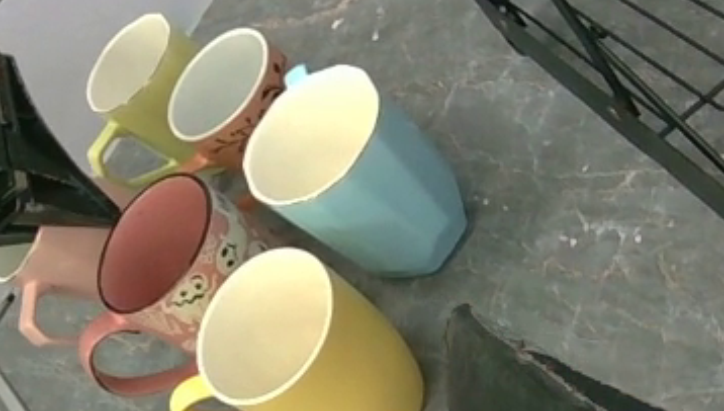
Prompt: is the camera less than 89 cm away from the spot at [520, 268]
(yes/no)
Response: Yes.

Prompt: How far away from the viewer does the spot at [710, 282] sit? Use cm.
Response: That's 41.5 cm.

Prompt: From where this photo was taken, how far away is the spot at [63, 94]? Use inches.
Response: 31.9 in or so.

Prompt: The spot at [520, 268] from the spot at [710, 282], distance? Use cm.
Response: 9.1 cm or so.

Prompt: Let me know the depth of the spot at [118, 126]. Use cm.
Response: Close to 59.1 cm.

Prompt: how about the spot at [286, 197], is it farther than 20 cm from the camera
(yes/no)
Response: Yes.

